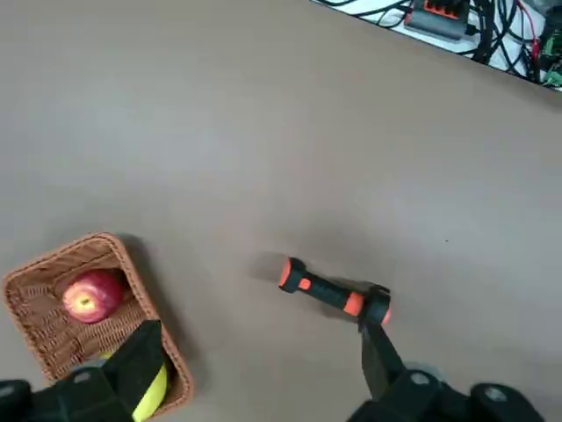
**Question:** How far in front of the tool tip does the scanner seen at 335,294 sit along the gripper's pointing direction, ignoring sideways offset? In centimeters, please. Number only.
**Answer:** 34.0

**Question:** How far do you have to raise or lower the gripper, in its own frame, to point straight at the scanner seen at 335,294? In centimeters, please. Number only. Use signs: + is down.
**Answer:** 11.0

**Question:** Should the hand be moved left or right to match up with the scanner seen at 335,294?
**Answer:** right

